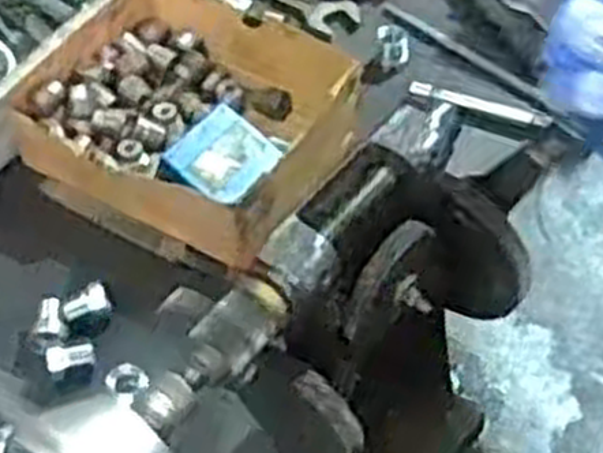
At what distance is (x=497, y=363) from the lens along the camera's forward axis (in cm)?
54.0

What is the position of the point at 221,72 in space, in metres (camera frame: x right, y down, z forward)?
(-0.048, -0.091, 0.647)

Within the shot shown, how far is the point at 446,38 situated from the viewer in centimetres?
68.3

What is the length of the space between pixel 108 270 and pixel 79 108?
98 mm

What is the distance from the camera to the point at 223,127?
1.950 ft

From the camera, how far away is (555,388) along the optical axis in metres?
0.532

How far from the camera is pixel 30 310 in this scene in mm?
572

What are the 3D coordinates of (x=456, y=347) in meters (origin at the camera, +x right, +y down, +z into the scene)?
(0.074, 0.058, 0.543)

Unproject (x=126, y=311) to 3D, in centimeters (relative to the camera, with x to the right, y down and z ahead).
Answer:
(-9.0, 4.4, 55.7)

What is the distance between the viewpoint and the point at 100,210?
0.607 meters

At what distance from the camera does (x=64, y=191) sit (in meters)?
0.617

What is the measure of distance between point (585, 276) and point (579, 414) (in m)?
0.084

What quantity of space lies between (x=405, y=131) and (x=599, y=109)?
7.5 centimetres

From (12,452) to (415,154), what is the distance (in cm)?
23.4

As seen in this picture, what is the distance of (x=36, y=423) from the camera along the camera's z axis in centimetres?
31.3

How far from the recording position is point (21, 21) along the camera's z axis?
0.682 meters
